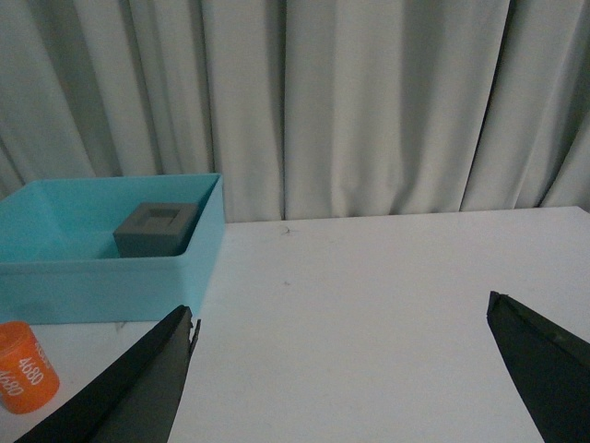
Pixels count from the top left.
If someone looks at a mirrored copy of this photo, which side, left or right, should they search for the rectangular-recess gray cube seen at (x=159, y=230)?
right

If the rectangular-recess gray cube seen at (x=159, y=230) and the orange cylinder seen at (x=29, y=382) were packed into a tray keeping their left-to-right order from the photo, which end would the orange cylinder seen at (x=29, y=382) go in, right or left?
left

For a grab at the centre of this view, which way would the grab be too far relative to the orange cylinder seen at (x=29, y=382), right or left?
right

